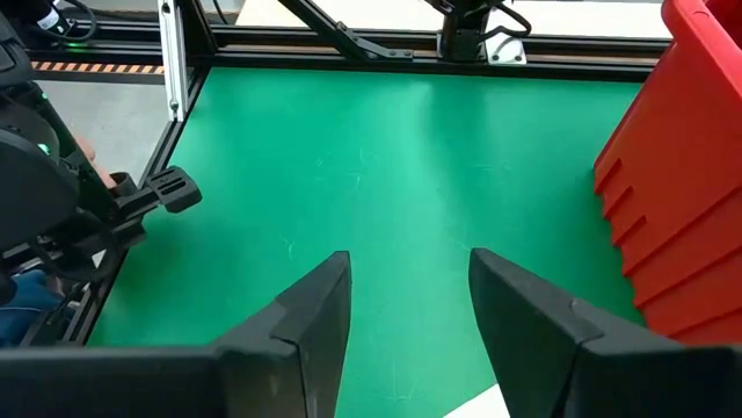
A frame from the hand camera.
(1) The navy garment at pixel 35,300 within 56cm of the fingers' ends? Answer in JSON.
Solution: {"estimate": true}
